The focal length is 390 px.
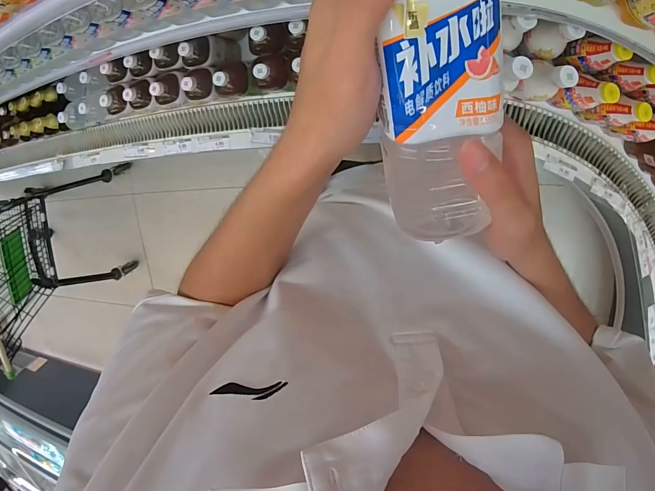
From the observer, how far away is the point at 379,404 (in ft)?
0.635

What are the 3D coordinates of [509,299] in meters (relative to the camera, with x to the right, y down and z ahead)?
(0.130, 0.039, 0.253)

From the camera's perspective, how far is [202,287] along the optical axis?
0.306 meters

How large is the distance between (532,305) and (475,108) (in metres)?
0.156

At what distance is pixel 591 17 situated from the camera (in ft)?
1.330

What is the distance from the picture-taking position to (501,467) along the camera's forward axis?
0.147 m

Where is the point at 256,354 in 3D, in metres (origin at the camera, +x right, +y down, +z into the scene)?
(-0.043, 0.065, 0.223)

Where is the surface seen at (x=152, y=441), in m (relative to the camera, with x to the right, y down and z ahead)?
(-0.094, 0.105, 0.172)

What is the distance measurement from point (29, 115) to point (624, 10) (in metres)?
1.452

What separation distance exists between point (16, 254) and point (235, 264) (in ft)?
4.327

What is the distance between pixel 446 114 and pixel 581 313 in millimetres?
258

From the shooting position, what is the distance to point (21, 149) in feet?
3.333

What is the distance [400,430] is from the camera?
0.158 metres

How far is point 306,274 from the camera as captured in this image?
29.0 cm

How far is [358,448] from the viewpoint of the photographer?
0.148 meters

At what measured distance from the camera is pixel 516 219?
186 mm

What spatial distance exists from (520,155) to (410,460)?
179 mm
